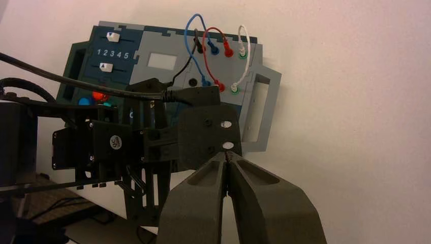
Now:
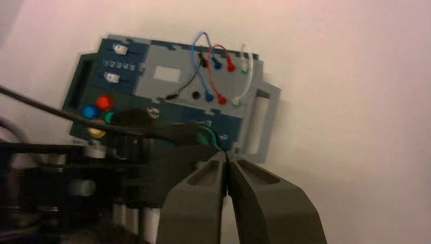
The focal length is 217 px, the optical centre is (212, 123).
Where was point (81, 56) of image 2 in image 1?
[72, 44]
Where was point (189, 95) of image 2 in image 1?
[185, 82]
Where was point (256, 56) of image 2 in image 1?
[255, 39]
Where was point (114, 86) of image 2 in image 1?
[108, 76]
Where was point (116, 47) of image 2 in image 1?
[107, 34]
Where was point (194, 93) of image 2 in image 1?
[190, 80]
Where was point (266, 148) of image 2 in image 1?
[266, 136]
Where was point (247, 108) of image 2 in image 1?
[246, 94]
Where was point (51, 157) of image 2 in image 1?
moved
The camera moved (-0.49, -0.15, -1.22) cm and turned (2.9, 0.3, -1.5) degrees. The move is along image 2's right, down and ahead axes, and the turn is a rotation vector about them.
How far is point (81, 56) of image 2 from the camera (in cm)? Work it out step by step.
Match in image 1: (72, 44)
Lens distortion: small
Without the rotation = (72, 44) rotated by (-2.9, -0.3, 1.5) degrees = (75, 52)
Shift in x = 75 - 81 = -6 px, too small to triangulate
Estimated depth ~ 42.7 cm
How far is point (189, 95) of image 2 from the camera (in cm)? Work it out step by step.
Match in image 1: (185, 82)
Lens distortion: small
Without the rotation = (185, 82) rotated by (-2.9, -0.3, 1.5) degrees = (185, 93)
Shift in x = 185 - 189 = -4 px, too small to triangulate
Estimated depth ~ 36.3 cm
